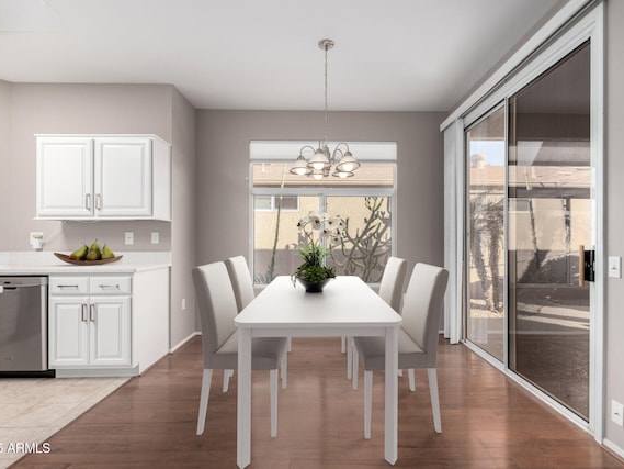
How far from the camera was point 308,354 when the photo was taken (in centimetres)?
401

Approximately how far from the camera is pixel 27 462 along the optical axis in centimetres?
212

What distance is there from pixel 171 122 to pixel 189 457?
3.13m

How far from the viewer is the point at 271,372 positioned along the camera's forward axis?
7.60 ft

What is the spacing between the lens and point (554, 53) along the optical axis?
2626 millimetres

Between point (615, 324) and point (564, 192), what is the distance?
896mm

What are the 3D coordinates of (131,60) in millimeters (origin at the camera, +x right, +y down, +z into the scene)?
(-1589, -1524, 3603)

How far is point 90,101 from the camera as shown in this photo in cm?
413

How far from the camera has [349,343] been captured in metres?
3.33

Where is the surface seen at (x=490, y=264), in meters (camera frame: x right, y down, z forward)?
(1.68, 0.28, 3.75)

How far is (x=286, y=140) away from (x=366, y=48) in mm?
1804

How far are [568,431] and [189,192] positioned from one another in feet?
13.3

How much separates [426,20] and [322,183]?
240 centimetres

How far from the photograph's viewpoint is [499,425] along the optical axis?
8.02ft

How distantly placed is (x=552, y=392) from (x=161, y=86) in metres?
4.33

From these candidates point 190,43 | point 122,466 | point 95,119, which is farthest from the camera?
point 95,119

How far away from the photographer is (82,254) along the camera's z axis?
3.63 meters

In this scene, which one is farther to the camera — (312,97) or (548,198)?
(312,97)

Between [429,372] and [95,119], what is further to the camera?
[95,119]

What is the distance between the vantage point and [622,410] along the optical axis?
203 cm

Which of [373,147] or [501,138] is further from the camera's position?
[373,147]

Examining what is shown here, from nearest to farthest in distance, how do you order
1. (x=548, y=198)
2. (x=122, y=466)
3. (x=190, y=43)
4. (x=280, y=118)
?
1. (x=122, y=466)
2. (x=548, y=198)
3. (x=190, y=43)
4. (x=280, y=118)

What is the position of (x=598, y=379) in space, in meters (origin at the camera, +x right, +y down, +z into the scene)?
(1.58, 0.80, 2.19)
